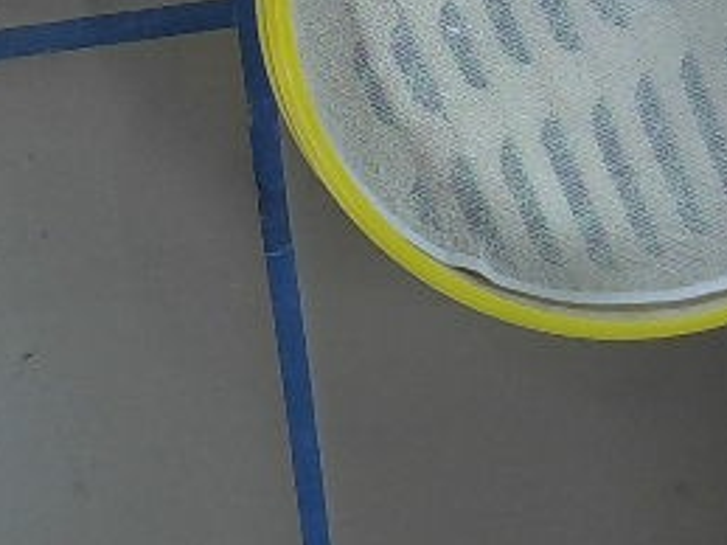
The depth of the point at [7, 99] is 43.4 cm.
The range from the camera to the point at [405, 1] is 41.7 cm.
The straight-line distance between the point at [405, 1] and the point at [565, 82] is 5.8 cm.
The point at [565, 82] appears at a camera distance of 42.9 cm.
